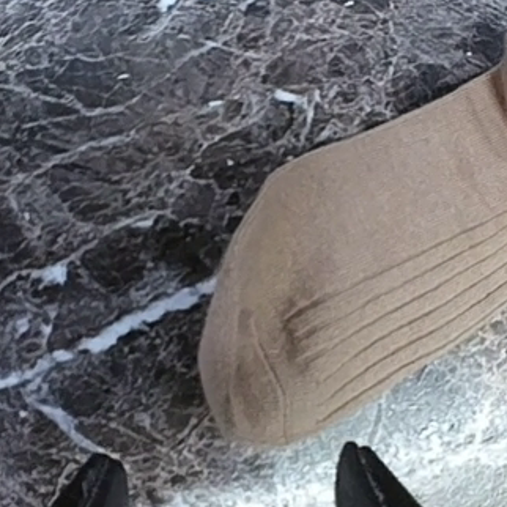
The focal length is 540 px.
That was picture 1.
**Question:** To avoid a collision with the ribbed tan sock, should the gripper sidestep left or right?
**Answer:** Left

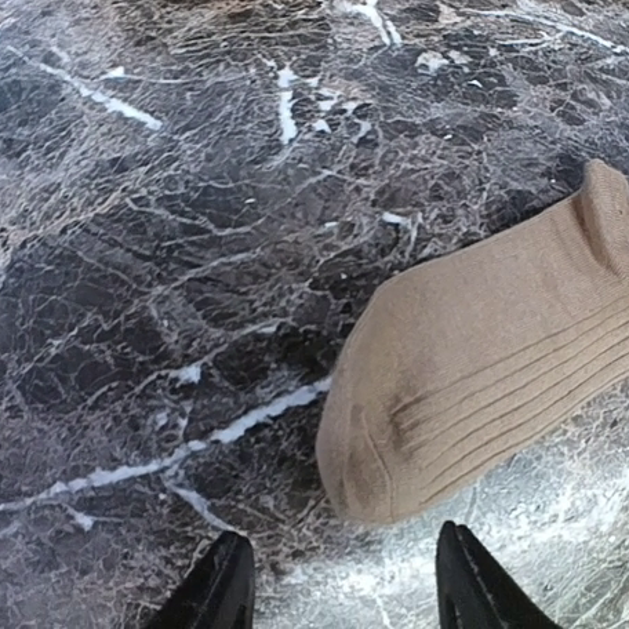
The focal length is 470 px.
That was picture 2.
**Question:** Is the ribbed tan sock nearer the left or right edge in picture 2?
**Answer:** Right

